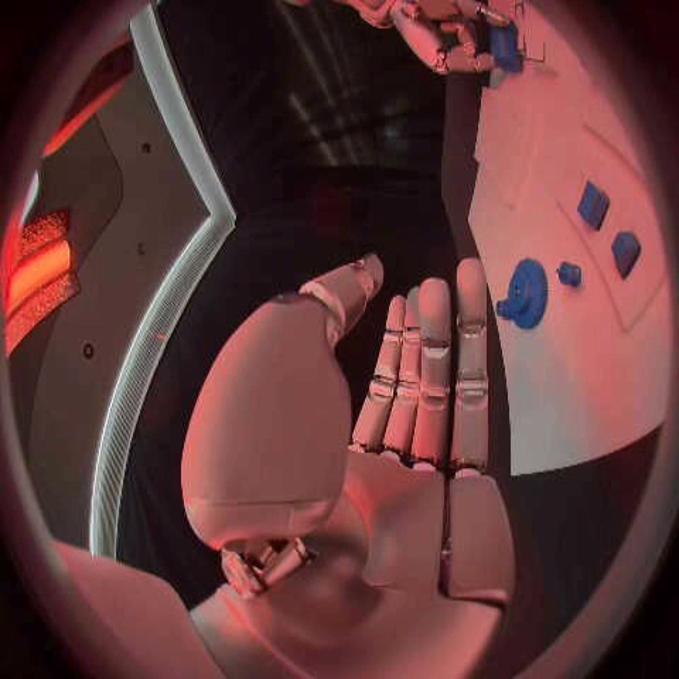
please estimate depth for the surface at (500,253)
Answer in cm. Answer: 20.9 centimetres
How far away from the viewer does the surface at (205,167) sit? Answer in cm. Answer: 106.5 centimetres
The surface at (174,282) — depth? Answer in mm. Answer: 1049 millimetres
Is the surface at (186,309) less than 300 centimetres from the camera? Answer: Yes
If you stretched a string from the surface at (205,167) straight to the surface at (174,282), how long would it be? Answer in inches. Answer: 31.1 inches
